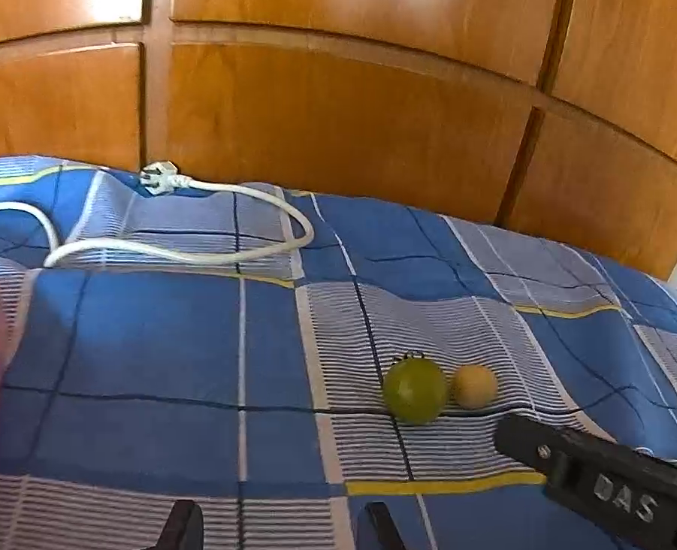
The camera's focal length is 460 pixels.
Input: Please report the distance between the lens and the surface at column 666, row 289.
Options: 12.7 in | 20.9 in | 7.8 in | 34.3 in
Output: 20.9 in
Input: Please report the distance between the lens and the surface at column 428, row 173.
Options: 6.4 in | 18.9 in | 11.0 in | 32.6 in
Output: 18.9 in
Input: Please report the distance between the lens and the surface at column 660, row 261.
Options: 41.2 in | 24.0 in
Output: 24.0 in
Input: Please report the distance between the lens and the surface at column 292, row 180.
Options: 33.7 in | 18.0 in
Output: 18.0 in
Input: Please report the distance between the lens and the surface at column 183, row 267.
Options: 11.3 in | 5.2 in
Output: 11.3 in
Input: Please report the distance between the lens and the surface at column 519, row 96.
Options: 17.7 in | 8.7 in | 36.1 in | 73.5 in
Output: 17.7 in
